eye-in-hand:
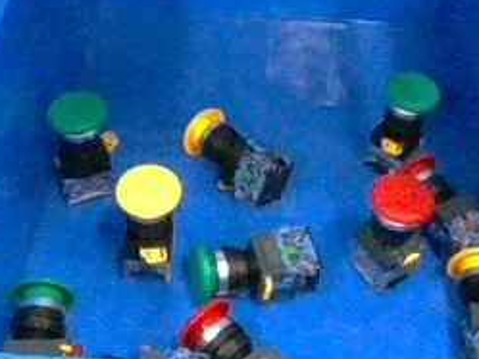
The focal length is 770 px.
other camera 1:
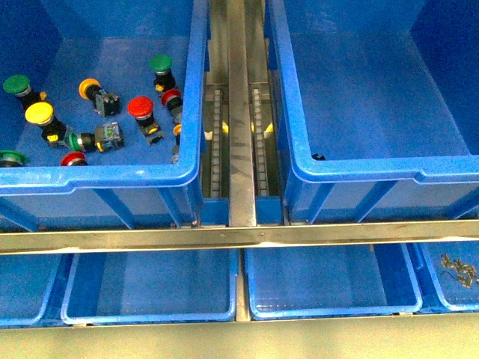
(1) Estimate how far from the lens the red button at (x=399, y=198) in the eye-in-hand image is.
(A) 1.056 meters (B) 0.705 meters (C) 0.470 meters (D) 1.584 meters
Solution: C
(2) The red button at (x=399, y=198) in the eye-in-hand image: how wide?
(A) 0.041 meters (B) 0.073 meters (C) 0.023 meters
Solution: A
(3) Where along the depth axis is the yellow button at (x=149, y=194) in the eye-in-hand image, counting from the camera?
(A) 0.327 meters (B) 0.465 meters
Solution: B
